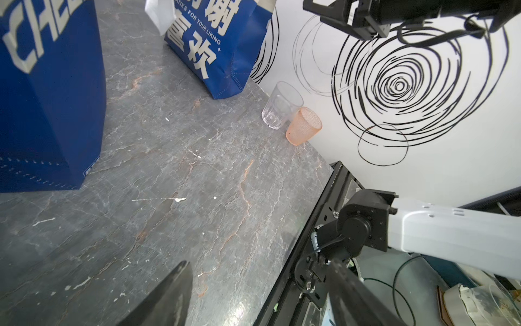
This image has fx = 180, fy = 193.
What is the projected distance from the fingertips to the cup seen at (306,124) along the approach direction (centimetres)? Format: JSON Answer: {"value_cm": 37.7}
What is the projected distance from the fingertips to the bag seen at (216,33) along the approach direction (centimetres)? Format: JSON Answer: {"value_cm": 36.0}
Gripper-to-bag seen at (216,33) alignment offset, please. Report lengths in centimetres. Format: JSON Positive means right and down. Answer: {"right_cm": -8.2, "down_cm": -14.2}
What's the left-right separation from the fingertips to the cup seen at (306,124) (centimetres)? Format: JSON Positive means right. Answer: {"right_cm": 11.8}
